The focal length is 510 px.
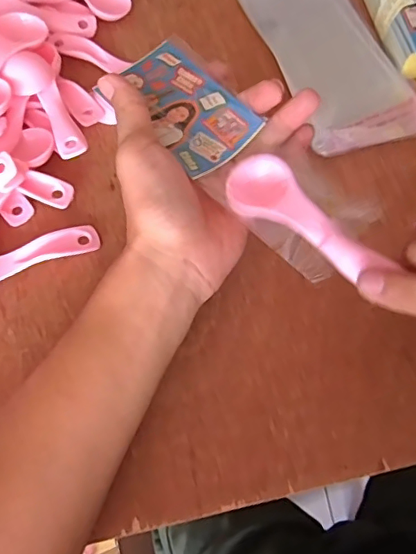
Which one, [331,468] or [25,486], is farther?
[331,468]

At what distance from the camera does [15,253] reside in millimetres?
338

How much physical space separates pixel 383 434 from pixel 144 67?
269mm

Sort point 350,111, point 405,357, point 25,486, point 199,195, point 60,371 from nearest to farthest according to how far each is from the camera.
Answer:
point 25,486 → point 60,371 → point 199,195 → point 405,357 → point 350,111

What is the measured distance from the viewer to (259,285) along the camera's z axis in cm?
33.9

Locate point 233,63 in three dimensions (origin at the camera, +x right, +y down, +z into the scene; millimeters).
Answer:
(21, -175, 415)

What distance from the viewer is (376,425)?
302 mm

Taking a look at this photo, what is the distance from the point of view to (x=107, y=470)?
0.258 m

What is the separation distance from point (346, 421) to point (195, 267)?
5.04 inches

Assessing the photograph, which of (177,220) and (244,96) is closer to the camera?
(177,220)

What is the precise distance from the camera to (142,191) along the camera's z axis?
26.4 cm

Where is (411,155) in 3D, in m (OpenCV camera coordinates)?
(0.149, -0.090, 0.377)

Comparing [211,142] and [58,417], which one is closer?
[58,417]

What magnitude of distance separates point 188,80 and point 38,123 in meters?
0.131

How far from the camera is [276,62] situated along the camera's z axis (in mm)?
406

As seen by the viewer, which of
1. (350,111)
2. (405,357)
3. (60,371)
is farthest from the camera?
(350,111)

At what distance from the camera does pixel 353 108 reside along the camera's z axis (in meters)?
0.384

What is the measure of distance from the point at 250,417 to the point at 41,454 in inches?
4.76

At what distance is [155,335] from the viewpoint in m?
0.268

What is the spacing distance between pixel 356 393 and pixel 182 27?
0.325 meters

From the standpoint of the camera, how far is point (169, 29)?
1.407 feet

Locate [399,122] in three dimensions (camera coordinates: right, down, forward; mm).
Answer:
(138, -112, 371)

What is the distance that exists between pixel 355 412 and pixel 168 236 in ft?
0.499
